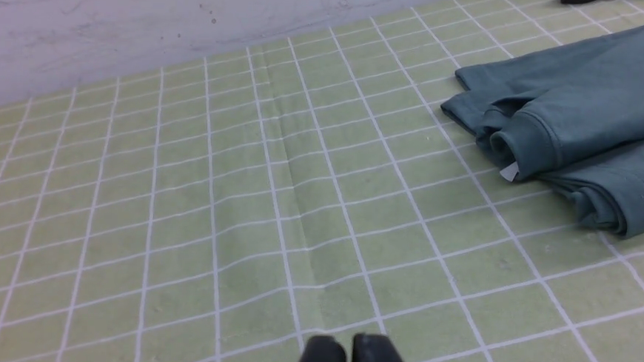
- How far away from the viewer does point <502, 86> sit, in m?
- approximately 0.562 m
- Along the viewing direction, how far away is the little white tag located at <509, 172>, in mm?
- approximately 451 mm
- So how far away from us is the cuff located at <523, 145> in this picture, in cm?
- approximately 43.7 cm
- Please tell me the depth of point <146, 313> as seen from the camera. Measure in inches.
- approximately 16.5 in
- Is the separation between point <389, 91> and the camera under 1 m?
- yes
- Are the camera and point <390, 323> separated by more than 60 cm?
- no
